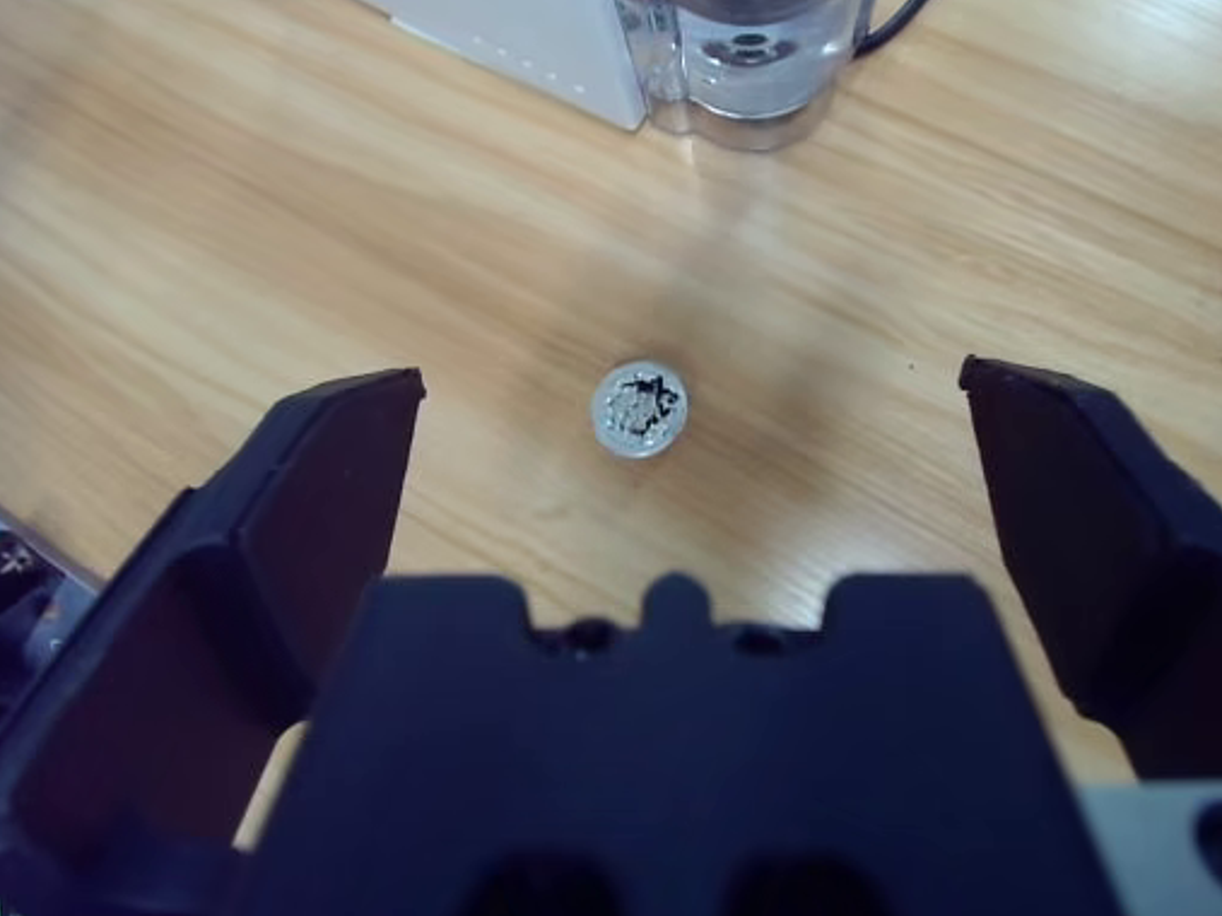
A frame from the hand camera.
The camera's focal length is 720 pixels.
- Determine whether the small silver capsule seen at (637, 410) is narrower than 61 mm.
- Yes
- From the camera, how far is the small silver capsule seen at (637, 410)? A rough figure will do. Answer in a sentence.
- From the viewpoint of this photo, the small silver capsule seen at (637, 410) is 256 mm away.
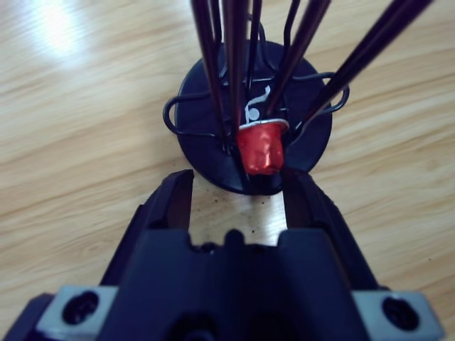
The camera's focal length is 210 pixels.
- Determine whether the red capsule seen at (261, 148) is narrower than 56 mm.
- Yes
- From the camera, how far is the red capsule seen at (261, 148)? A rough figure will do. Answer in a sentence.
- From the viewpoint of this photo, the red capsule seen at (261, 148) is 112 mm away.
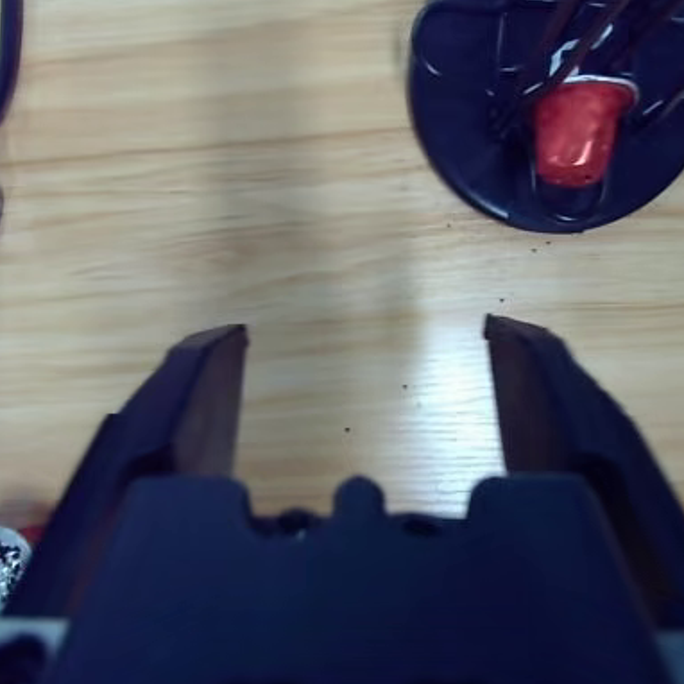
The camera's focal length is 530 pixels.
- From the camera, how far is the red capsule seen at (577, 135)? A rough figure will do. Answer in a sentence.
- From the viewpoint of this photo, the red capsule seen at (577, 135) is 160 mm away.
